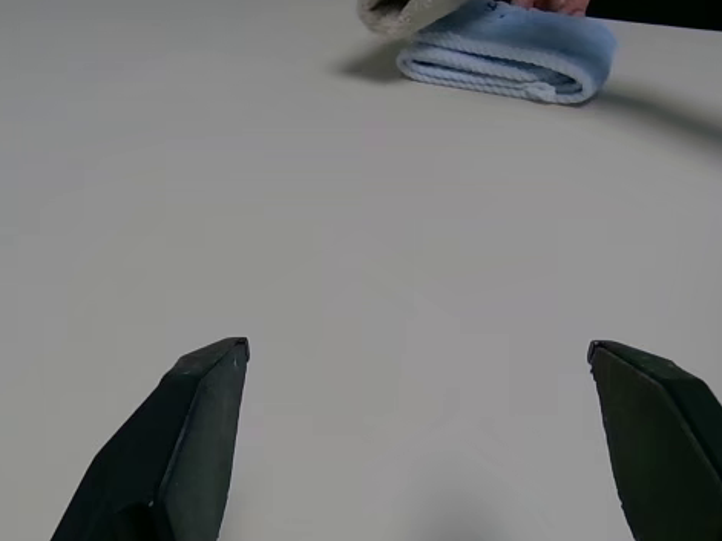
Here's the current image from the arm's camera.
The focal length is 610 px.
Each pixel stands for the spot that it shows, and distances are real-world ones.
point-to-point distance the point at x=178, y=439–the point at x=557, y=40 ... 0.535 m.
lens-to-point at x=180, y=478 distance ... 0.081 m.
the point at x=143, y=449 camera depth ... 0.082 m.
the point at x=557, y=40 depth (from camera) ... 0.527 m.
